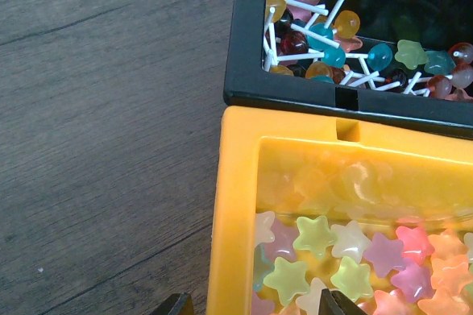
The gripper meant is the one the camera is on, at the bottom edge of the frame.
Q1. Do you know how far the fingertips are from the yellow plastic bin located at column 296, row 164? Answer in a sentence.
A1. The fingertips are 0.046 metres from the yellow plastic bin located at column 296, row 164.

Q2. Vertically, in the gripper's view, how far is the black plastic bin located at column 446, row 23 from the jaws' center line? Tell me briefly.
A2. 0.086 metres up.

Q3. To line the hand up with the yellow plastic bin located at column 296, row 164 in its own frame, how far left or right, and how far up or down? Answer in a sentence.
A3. To line the gripper up with the yellow plastic bin located at column 296, row 164 in its own frame, it should move 0.012 metres right and 0.039 metres up.

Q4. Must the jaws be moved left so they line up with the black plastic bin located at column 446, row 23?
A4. No.

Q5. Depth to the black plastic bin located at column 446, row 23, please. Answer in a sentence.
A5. It's about 0.185 metres away.

